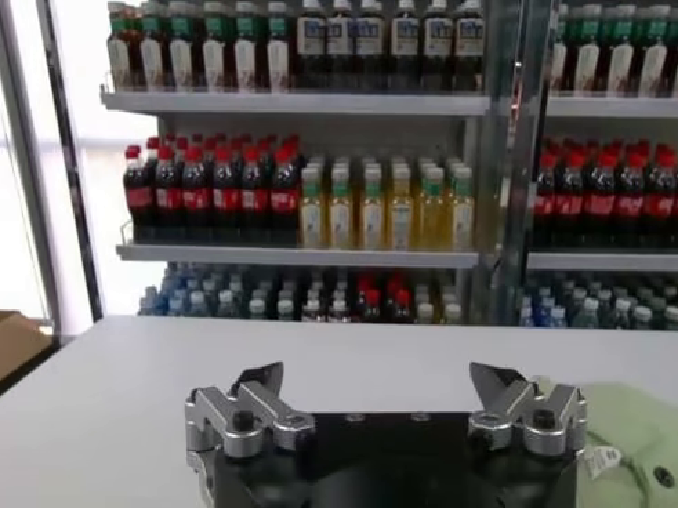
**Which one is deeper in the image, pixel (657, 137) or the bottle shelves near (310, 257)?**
pixel (657, 137)

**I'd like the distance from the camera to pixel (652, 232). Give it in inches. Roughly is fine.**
42

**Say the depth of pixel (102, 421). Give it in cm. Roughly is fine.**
42

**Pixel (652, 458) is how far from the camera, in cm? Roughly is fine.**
36

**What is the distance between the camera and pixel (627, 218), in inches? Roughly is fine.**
42

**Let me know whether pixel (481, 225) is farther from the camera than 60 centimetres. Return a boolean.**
True

